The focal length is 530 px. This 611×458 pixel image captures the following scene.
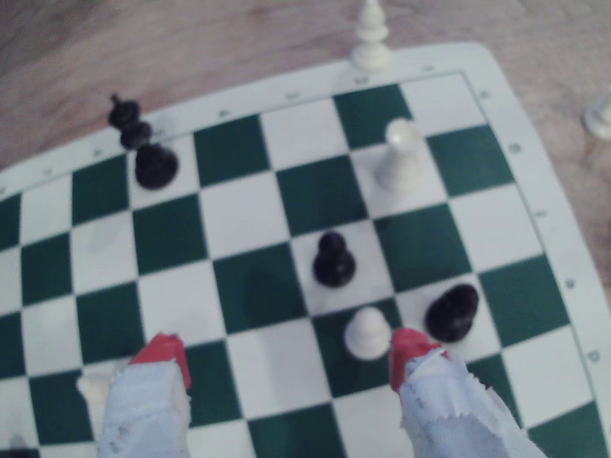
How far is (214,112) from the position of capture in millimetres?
269

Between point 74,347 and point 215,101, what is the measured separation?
0.148m

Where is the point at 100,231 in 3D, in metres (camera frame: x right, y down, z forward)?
(-0.103, 0.001, 0.244)

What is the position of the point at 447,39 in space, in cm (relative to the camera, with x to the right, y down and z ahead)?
(8.1, -11.2, 27.9)

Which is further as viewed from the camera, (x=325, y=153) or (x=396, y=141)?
(x=325, y=153)

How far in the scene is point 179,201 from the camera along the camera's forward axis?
0.810 ft

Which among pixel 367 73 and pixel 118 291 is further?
pixel 367 73

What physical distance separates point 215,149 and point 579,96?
205mm

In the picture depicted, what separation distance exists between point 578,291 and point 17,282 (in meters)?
0.280

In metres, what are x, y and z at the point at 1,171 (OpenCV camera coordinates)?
(-0.194, -0.038, 0.272)

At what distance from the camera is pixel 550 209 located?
0.228 metres

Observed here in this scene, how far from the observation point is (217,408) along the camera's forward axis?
0.203m

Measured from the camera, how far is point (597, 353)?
195 mm

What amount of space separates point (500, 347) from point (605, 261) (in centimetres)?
7.2

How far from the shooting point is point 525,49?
27.3cm

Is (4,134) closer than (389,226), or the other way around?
(389,226)

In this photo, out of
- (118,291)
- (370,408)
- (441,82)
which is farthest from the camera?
(441,82)

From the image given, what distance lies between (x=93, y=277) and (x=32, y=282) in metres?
0.041

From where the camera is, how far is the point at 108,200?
0.825 feet

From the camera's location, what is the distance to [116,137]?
0.268 metres

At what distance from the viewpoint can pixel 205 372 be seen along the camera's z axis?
21.0cm

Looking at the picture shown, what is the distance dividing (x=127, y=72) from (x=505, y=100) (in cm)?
22.2

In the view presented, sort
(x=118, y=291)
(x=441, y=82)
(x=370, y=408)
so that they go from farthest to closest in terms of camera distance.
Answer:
(x=441, y=82) → (x=118, y=291) → (x=370, y=408)
